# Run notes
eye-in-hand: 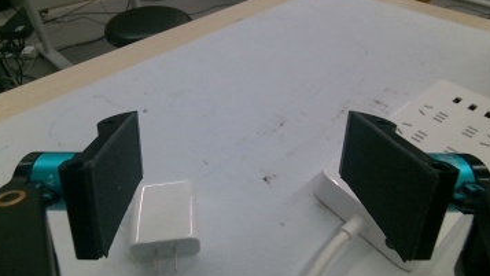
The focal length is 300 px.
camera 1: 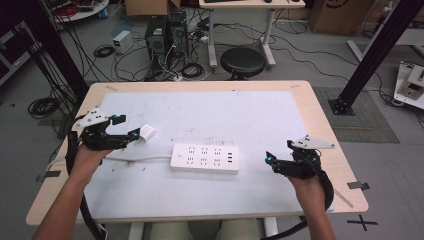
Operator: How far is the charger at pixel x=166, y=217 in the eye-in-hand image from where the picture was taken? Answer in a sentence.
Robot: It's roughly 20.8 centimetres from the lens.
